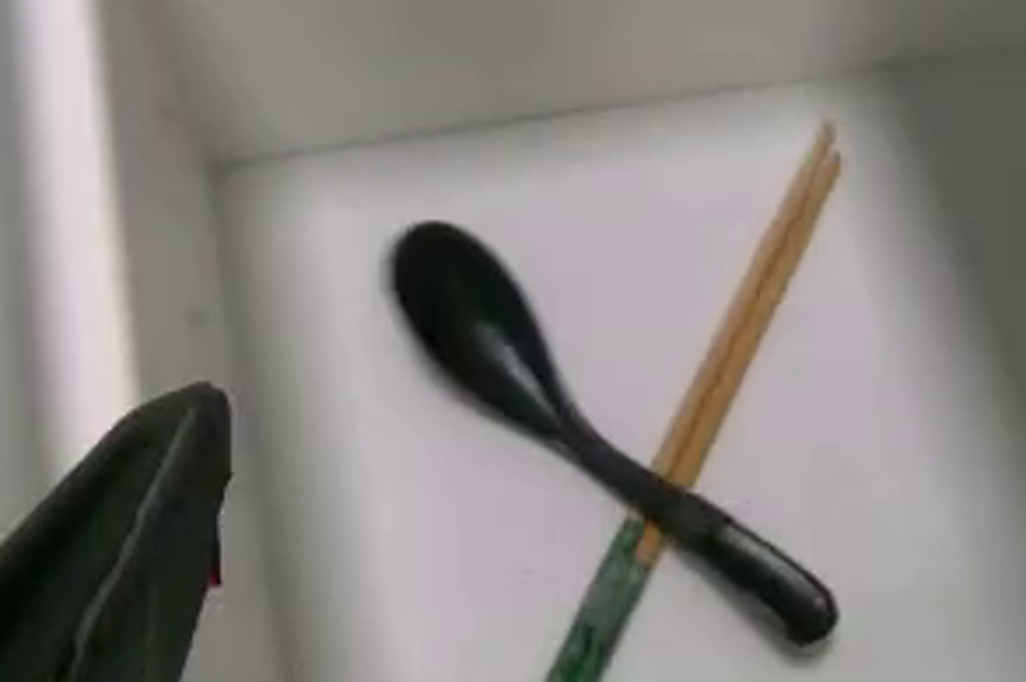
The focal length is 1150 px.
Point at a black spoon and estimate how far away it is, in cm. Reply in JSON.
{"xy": [460, 299], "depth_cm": 36.3}
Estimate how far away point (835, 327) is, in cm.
39.7
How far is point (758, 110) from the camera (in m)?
0.42
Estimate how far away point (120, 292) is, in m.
0.22
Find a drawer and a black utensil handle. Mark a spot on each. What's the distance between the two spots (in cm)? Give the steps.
Drawer: at (204, 54), depth ≈ 33.0 cm
Black utensil handle: at (733, 547), depth ≈ 34.5 cm
Difference across the image ≈ 21.2 cm
Depth difference = 34.5 - 33.0 = 1.5 cm
Total distance = √(difference across the image² + depth difference²) = √(21.2² + 1.5²) = 21.3 cm
